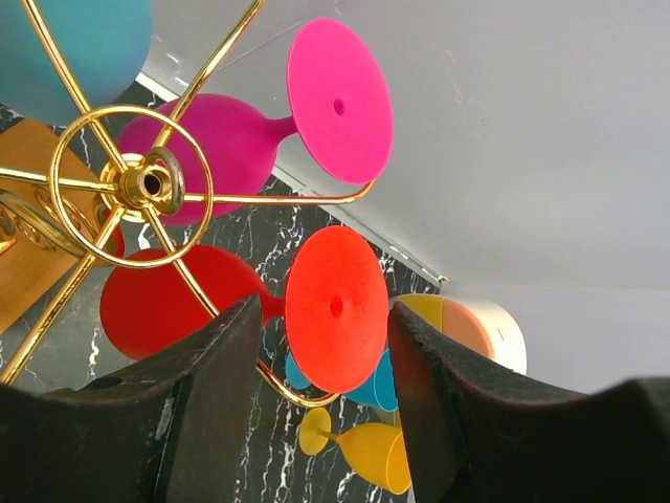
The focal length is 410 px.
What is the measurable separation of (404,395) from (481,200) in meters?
0.59

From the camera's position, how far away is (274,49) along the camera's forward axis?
0.43 meters

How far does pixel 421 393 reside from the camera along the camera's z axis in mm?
91

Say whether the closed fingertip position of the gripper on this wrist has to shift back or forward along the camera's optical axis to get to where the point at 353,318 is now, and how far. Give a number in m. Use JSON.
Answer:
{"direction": "forward", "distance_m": 0.045}

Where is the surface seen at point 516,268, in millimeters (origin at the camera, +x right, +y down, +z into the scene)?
(403, 31, 869)

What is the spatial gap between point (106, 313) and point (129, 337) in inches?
0.97

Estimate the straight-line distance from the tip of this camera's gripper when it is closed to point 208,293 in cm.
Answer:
9.0

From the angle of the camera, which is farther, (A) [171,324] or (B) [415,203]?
(B) [415,203]

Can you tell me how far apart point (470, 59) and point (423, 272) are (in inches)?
24.24

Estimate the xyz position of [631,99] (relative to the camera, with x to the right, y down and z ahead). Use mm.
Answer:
(298, -152, 397)

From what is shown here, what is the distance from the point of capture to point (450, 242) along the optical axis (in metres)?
0.82

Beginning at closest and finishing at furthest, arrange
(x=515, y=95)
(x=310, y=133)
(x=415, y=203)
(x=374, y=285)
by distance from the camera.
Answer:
1. (x=310, y=133)
2. (x=374, y=285)
3. (x=515, y=95)
4. (x=415, y=203)

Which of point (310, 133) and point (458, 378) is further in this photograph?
point (310, 133)

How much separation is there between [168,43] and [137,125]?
24.5 centimetres

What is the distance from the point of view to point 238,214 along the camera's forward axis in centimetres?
56.3

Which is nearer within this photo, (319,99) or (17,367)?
(17,367)

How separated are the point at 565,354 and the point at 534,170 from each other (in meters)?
0.48

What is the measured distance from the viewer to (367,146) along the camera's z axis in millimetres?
201

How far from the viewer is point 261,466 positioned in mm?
578

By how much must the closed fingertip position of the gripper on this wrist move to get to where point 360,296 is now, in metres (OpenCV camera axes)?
(0.018, 0.001, 0.050)

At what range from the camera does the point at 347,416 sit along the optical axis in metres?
0.72

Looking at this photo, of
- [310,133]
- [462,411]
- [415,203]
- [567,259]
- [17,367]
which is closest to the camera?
[462,411]

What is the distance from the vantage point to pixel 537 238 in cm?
72.3

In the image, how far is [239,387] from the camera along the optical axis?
4.52 inches

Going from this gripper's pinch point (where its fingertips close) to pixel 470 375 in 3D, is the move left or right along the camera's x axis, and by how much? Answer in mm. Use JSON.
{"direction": "right", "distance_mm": 29}

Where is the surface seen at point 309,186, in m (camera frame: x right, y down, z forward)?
(-0.029, -0.111, 0.669)

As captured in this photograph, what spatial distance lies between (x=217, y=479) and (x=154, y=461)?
0.04 metres
